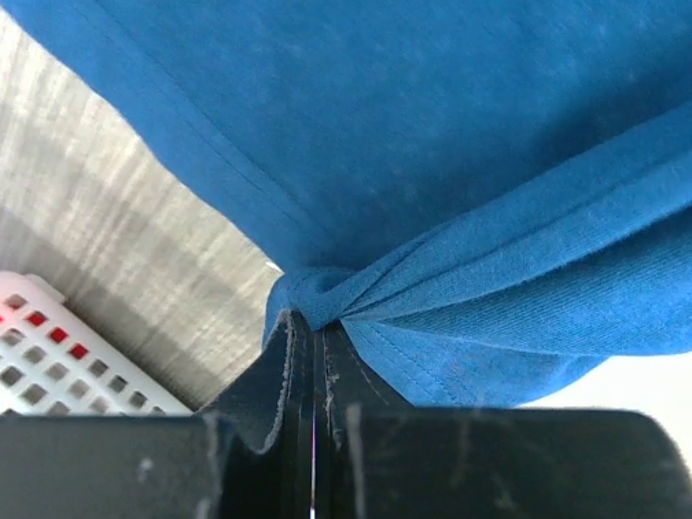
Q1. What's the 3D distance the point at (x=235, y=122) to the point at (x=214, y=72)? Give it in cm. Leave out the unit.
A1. 1.5

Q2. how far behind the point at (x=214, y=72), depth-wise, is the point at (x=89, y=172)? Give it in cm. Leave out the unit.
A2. 3.8

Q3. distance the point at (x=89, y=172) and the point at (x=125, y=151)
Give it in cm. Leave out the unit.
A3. 2.0

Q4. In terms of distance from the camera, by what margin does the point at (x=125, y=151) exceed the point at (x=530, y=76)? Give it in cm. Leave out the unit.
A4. 5.1

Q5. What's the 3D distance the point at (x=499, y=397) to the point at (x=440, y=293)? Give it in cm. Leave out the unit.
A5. 7.7

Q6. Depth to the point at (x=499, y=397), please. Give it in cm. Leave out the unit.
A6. 19.9

